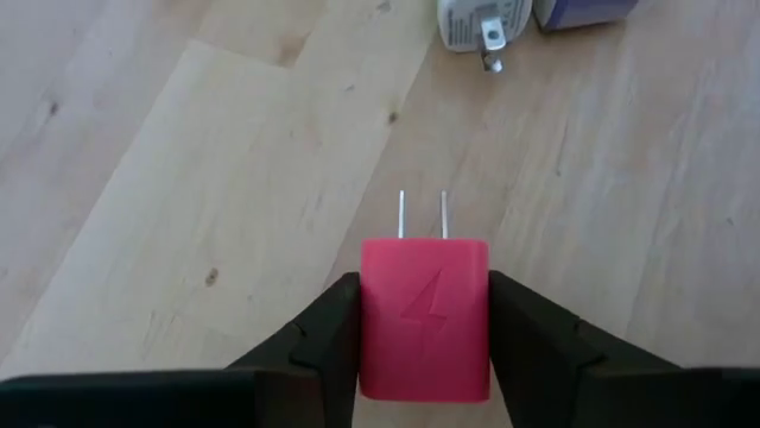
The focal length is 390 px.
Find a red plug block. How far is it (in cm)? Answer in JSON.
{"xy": [424, 320], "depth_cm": 9.0}
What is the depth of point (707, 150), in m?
0.13
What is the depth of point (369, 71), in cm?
14.7
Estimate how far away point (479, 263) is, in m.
0.09
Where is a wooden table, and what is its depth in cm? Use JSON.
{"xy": [178, 214], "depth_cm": 13.9}
